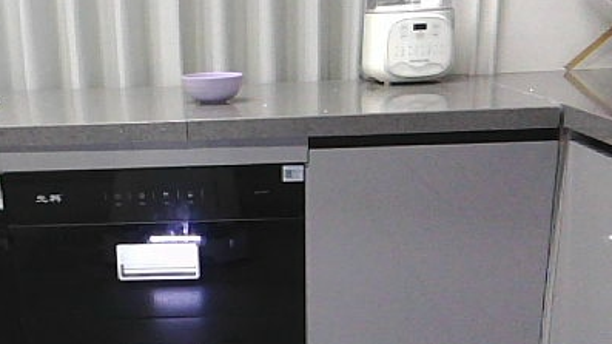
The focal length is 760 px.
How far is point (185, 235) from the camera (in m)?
1.49
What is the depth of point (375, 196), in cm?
144.1
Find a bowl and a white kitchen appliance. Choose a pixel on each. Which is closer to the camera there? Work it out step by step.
Bowl: at (215, 87), depth ≈ 157.6 cm
White kitchen appliance: at (407, 36), depth ≈ 174.9 cm
Comparison: 157.6 < 174.9
Answer: bowl
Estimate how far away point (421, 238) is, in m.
1.47
